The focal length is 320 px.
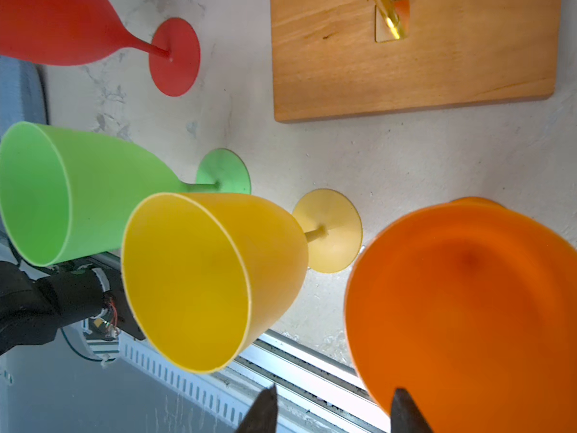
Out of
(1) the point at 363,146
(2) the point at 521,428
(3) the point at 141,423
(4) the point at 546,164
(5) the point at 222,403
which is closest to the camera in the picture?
(2) the point at 521,428

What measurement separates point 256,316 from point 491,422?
10.2cm

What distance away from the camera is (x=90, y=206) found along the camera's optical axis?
0.699 feet

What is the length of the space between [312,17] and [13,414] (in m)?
0.854

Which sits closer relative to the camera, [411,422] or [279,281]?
[411,422]

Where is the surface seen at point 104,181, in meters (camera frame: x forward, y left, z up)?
(0.221, 0.112, 0.020)

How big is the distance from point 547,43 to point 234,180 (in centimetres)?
28.1

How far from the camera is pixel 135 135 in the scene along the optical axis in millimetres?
427

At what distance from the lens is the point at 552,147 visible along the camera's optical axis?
0.205 meters

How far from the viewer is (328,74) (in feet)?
0.872

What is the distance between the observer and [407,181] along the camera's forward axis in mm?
260

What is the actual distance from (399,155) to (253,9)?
19.4 centimetres

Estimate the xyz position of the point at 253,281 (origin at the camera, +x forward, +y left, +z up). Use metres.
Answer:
(0.144, 0.014, -0.027)

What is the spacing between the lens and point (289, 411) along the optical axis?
0.347m

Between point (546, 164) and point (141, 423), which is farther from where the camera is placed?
point (141, 423)

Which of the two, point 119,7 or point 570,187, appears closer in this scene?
point 570,187

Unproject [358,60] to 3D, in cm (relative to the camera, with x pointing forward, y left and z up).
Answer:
(25.1, -5.6, 11.4)

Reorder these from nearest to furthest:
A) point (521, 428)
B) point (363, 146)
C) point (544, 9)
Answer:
point (521, 428)
point (544, 9)
point (363, 146)

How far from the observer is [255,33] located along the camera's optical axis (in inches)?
12.72

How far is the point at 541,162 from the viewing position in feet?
0.684

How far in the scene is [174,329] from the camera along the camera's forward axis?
188 millimetres

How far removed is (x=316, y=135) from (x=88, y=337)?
1.473 feet

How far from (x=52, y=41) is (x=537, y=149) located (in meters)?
0.359
